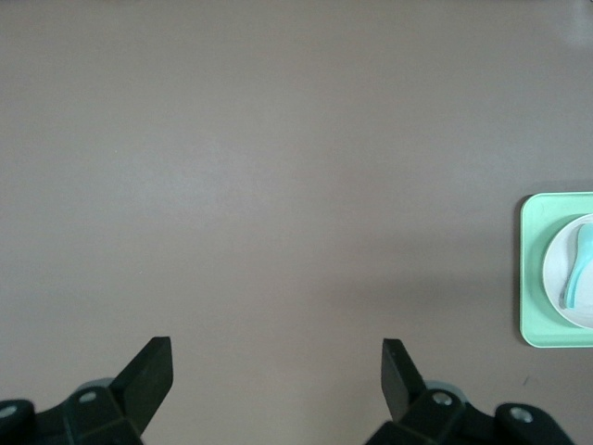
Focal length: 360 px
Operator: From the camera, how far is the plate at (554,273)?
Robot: 604 millimeters.
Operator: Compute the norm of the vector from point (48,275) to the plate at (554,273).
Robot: 877 millimeters.
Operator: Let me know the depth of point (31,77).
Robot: 615 millimeters.
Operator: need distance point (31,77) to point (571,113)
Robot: 924 millimeters.
